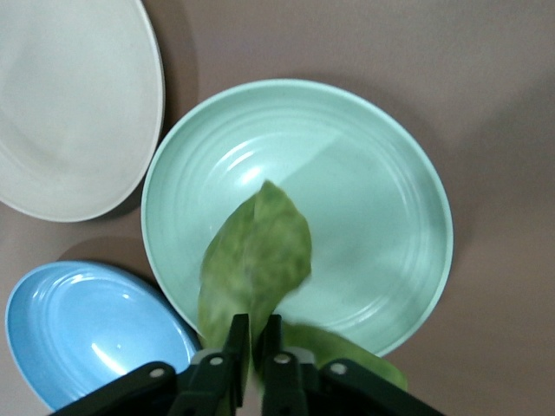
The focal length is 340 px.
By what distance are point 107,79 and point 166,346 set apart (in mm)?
216

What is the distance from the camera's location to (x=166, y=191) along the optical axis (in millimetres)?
220

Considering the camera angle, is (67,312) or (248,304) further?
(67,312)

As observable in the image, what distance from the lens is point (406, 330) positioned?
20.6 centimetres

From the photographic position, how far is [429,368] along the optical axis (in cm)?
23.6

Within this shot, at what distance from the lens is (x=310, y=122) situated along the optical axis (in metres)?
0.192

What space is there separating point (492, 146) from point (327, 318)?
14.7 centimetres

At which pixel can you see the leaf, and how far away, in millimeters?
(257, 256), 149 millimeters

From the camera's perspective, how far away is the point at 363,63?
0.612ft

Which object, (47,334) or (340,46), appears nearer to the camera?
(340,46)

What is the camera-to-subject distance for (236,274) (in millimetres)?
153

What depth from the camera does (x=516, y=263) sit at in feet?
0.662

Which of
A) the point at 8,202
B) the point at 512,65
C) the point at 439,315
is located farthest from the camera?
the point at 8,202

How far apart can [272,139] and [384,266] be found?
0.340ft

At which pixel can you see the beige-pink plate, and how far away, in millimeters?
[69,104], 233 millimeters

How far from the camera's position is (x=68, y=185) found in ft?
0.818

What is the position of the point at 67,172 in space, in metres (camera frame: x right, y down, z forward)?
(-0.159, -0.028, 0.250)

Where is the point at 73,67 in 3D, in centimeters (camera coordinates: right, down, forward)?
(-13.9, -9.6, 22.3)

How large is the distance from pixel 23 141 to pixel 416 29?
0.928 feet
